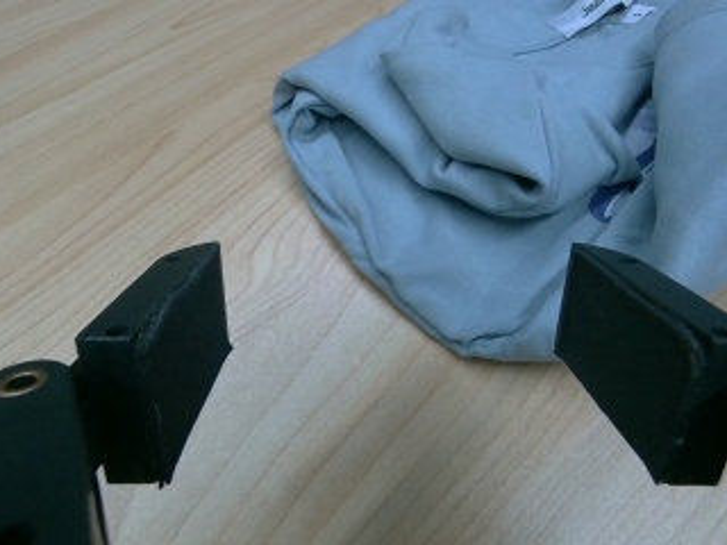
Operator: Length of the straight line joining the shirt seen at <507, 137> and the spot at <248, 403>?
Robot: 4.3 inches
Operator: Length of the straight line joining the spot at <571, 39> and the spot at <35, 271>?
Robot: 9.0 inches
Operator: Length of the straight line joining the spot at <348, 60> and the spot at <600, 121>?
Robot: 3.6 inches
Operator: Length of the straight line joining the spot at <105, 325> and the spot at <212, 110>?
Robot: 6.2 inches
Operator: Is the spot at <571, 39> or is the spot at <248, 403> the farther one from the camera?
Robot: the spot at <571, 39>
Operator: Under 5 inches from the camera, the spot at <105, 325>?
Robot: yes
Operator: is the shirt seen at <507, 137> closer than 13 inches to the camera
Robot: yes
Operator: Depth estimate for the spot at <348, 60>, please.
Robot: 7.2 inches
